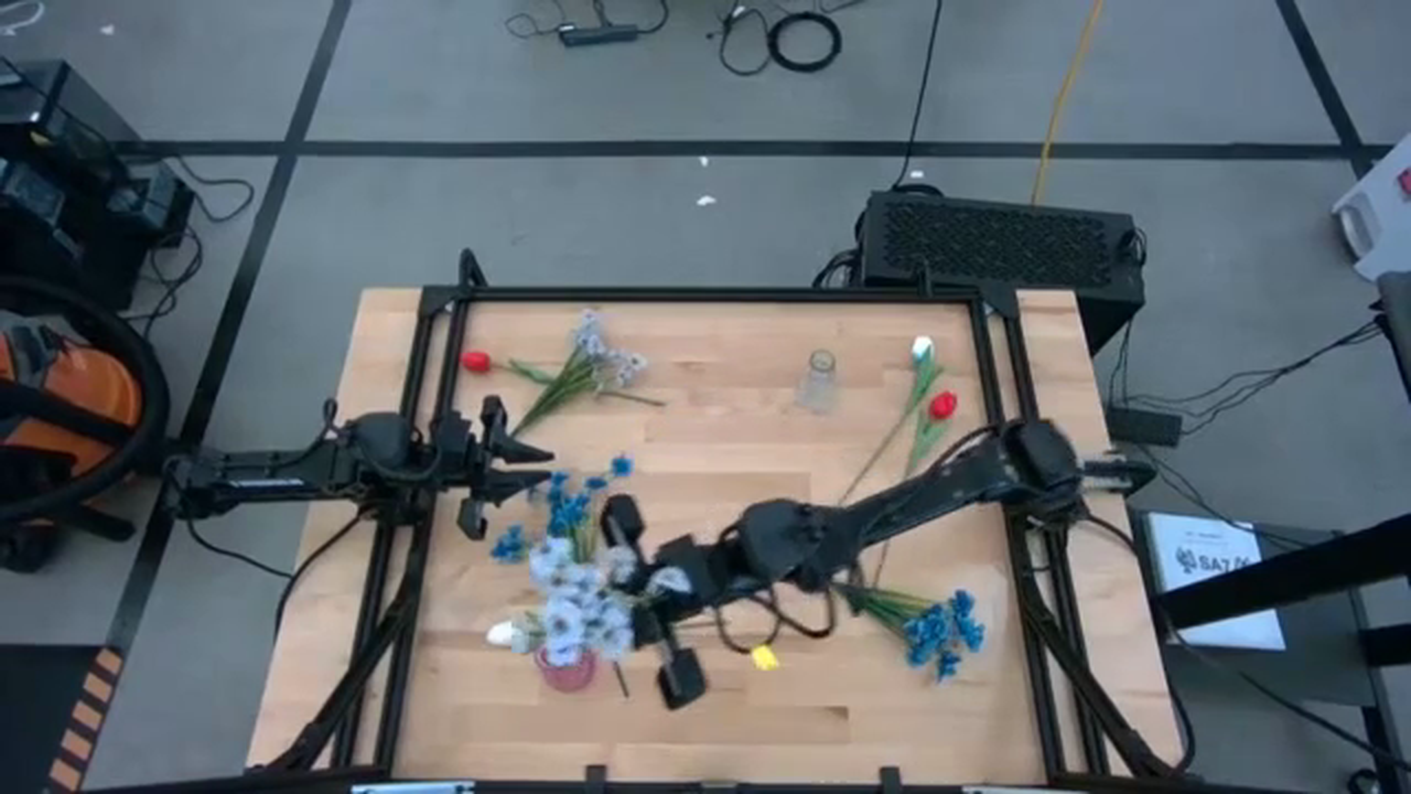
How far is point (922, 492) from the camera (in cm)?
65.3
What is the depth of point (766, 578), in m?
0.607
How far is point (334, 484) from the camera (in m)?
0.851
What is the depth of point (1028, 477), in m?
0.680
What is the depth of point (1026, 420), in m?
0.696
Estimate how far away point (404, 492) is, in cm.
92.5
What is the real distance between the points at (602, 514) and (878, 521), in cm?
25.7
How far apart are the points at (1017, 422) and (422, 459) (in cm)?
67.5
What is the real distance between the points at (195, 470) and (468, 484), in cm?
33.9
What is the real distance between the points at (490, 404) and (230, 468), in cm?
32.5
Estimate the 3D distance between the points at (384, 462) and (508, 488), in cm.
14.7
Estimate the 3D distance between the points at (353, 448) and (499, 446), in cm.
16.4
